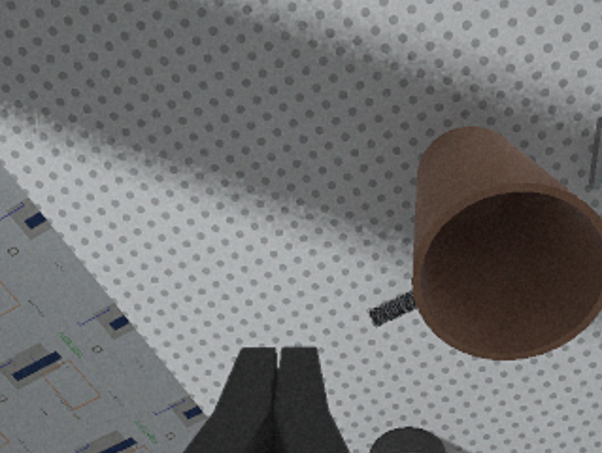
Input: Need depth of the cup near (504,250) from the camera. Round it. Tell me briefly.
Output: The depth of the cup near (504,250) is 29 cm.
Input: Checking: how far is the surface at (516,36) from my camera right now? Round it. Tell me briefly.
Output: The distance between the lens and the surface at (516,36) is 29 cm.
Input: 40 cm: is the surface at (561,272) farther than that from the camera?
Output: No
